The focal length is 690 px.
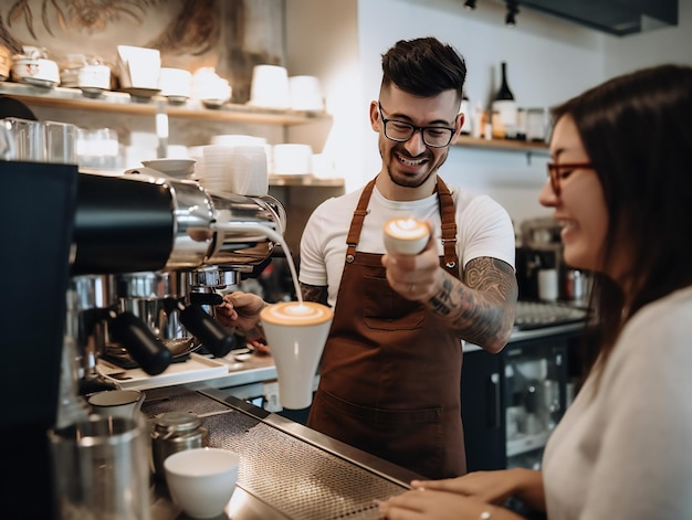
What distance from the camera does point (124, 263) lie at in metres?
1.02

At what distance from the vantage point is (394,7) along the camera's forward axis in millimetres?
3377

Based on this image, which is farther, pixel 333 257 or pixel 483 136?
pixel 483 136

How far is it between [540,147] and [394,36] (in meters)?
1.24

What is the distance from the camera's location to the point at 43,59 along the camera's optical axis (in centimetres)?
254

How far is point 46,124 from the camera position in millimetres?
1137

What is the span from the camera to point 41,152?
1.12 metres

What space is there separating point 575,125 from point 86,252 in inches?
28.4

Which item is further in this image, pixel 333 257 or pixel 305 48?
pixel 305 48

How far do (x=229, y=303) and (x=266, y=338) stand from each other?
68cm

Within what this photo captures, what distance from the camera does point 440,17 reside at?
3666mm

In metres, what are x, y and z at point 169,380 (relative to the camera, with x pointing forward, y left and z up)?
(2.29, 0.59, -0.40)

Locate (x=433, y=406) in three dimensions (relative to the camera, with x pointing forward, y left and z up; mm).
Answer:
(1741, -223, -373)

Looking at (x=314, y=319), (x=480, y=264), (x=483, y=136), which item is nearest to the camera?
(x=314, y=319)

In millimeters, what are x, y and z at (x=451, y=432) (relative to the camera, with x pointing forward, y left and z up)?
(1750, -269, -440)

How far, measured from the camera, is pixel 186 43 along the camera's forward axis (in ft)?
10.6

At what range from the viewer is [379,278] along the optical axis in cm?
182

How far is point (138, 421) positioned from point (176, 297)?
0.77 ft

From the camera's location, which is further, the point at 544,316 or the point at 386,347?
the point at 544,316

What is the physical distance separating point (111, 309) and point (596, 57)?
14.5 feet

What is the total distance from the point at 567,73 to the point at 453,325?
11.7 ft

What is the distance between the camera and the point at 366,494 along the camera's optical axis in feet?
3.71

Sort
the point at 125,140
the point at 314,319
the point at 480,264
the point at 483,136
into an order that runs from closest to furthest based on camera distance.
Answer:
the point at 314,319, the point at 480,264, the point at 125,140, the point at 483,136
